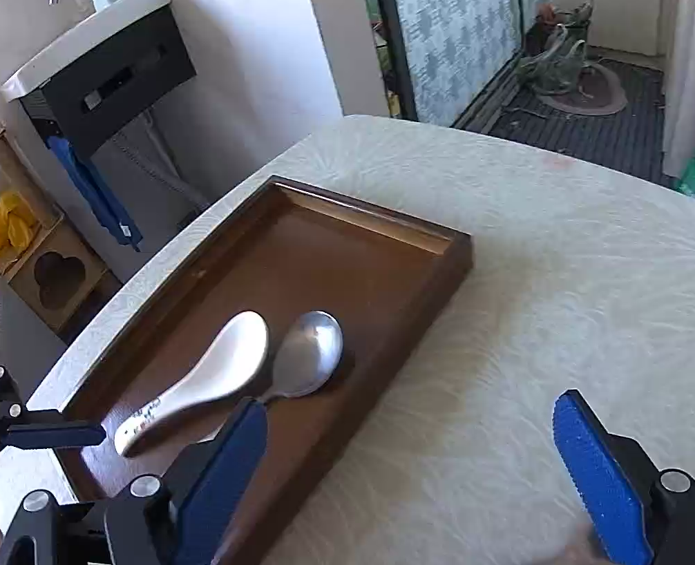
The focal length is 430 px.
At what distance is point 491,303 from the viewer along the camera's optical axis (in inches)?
9.60

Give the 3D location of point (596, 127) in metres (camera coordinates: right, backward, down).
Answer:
(0.838, -1.206, -0.542)

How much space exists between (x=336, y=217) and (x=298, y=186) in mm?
42

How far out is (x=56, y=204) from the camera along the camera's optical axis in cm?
100.0

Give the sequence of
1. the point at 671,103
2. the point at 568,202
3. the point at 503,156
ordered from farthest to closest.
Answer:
the point at 671,103
the point at 503,156
the point at 568,202

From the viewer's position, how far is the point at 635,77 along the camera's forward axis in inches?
54.41

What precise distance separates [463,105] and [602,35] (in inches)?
41.19

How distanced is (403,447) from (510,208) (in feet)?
0.612

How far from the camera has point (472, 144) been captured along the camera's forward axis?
35.0 centimetres

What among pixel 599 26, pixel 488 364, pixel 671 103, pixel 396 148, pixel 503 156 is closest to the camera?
pixel 488 364

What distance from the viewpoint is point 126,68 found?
727 mm

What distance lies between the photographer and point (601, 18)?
1.391 metres

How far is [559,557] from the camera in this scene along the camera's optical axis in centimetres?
14.5

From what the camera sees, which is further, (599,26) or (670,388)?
(599,26)

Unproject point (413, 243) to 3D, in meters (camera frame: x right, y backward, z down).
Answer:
(0.043, -0.273, -0.025)

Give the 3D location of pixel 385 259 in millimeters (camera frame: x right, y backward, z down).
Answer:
(25, -275, -15)

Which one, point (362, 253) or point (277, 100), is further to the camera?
point (277, 100)

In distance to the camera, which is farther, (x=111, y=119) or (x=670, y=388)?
(x=111, y=119)

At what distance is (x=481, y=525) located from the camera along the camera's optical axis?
0.549 ft

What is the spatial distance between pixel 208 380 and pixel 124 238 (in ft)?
3.025

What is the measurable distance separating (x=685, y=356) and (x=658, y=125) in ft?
4.812

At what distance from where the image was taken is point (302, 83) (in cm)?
70.1

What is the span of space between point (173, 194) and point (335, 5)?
81.3 centimetres
